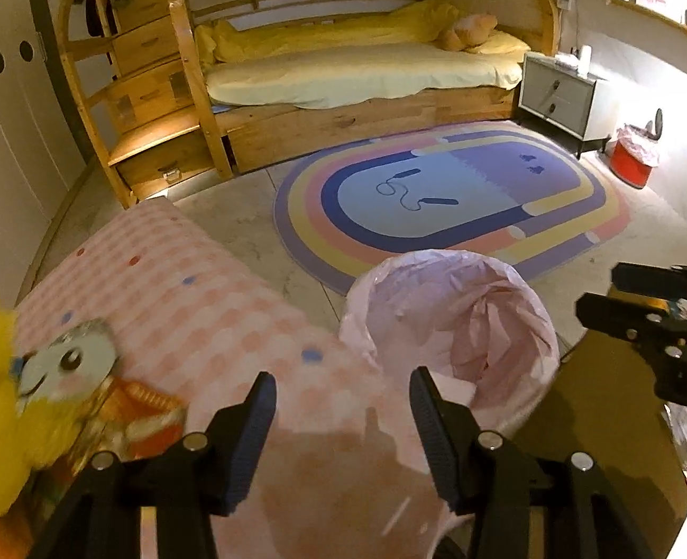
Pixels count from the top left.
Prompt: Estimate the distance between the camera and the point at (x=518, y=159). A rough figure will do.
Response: 1.2 metres

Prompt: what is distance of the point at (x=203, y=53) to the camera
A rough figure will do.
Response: 1.4 metres

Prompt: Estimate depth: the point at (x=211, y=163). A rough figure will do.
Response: 1.3 metres

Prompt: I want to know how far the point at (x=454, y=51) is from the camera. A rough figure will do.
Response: 1.5 metres

